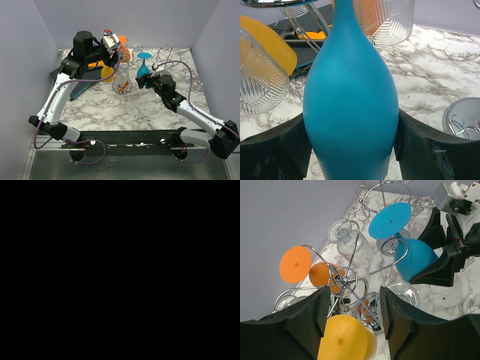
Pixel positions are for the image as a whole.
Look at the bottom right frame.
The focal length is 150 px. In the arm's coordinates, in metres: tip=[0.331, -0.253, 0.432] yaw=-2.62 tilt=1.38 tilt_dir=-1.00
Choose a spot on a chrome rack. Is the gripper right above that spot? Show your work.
Chrome rack: pixel (340, 279)
Where the gripper would land: (391, 333)
Error right in the picture ≈ -0.048 m
Error up in the picture ≈ 0.052 m
Picture right, in the arm's axes = (cos(yaw), sin(yaw)) = (cos(-2.62), sin(-2.62)) = (-0.867, -0.498)
Picture up, in the arm's axes = (-sin(yaw), cos(yaw)) = (0.498, -0.867)
Move = error right · picture right + error up · picture up = -0.048 · (-0.867, -0.498) + 0.052 · (0.498, -0.867) = (0.068, -0.021) m
Target = tip + move = (0.331, -0.253) + (0.068, -0.021) = (0.399, -0.274) m
Length of the move = √(0.068² + (-0.021)²) = 0.071 m
Lined up (within 0.02 m)? 0.071 ≥ 0.02, so no
